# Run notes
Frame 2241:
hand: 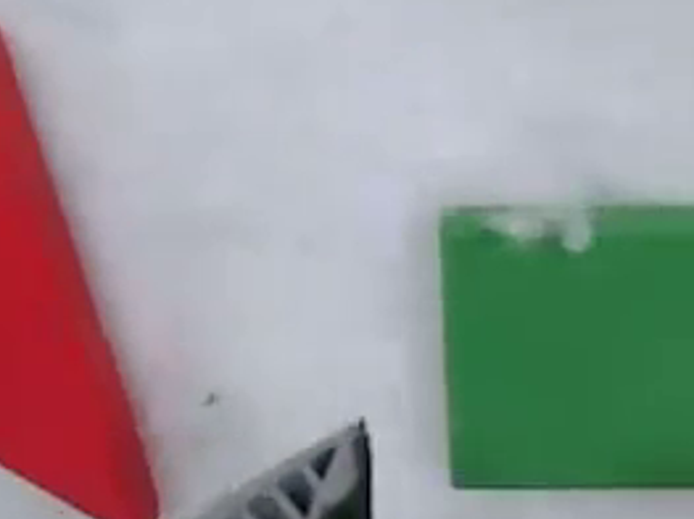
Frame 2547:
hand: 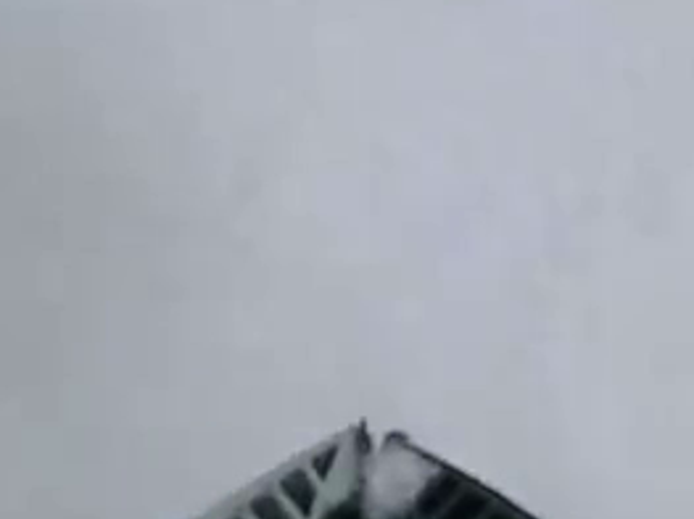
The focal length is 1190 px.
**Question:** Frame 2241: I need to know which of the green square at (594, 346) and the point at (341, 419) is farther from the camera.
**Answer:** The point at (341, 419)

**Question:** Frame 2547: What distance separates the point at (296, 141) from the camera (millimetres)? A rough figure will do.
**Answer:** Approx. 219 millimeters

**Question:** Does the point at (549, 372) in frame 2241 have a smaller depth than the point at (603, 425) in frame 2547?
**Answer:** Yes

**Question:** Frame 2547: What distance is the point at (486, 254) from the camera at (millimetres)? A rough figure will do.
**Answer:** Approx. 212 millimeters

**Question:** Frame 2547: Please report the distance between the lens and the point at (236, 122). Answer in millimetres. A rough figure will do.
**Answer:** Approx. 221 millimeters

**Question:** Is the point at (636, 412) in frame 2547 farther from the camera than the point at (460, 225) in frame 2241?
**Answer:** Yes

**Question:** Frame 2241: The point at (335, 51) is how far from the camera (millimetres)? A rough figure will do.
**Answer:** Approx. 140 millimeters

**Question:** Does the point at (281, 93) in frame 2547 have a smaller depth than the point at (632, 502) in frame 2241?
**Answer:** No

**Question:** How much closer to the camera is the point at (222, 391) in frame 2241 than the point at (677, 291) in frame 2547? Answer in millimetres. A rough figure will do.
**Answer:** 43 millimeters

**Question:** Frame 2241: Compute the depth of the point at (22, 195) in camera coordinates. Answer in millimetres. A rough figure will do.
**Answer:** Approx. 142 millimeters

